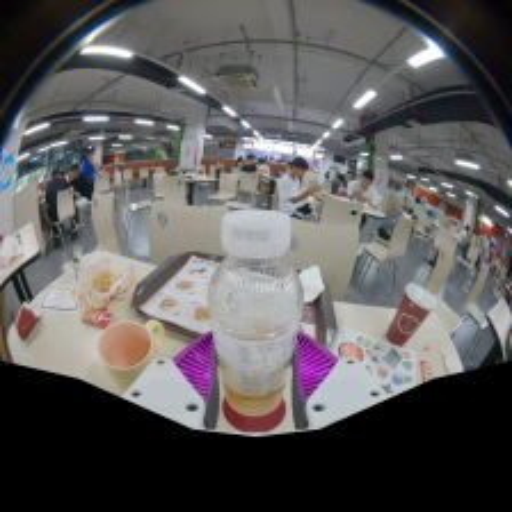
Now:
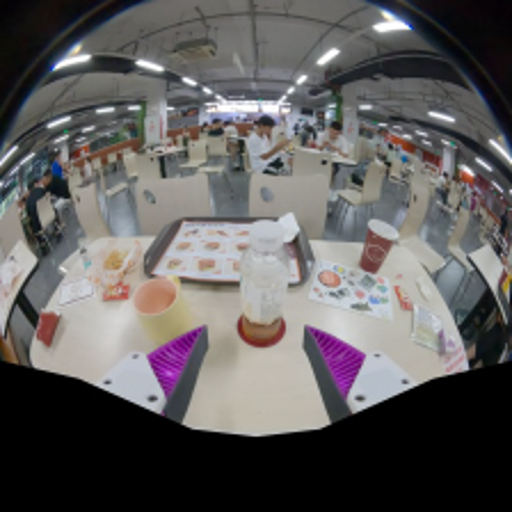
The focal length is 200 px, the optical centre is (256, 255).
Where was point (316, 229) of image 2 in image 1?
[339, 288]
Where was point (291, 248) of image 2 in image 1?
[310, 309]
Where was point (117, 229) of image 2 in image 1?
[134, 246]
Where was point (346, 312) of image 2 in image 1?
[365, 395]
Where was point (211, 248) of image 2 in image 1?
hidden
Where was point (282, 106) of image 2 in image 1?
[316, 151]
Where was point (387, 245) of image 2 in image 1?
[422, 315]
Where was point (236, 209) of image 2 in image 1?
hidden
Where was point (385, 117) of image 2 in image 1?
[413, 168]
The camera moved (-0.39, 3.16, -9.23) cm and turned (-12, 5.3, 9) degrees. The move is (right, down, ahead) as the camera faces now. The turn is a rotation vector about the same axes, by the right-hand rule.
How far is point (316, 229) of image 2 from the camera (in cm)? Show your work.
Same point in image 1: (339, 288)
Lens distortion: too large to triangulate
Depth by eye ~ 88.2 cm
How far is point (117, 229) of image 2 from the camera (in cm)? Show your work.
Same point in image 1: (134, 246)
Lens distortion: too large to triangulate
Depth by eye ~ 235.4 cm
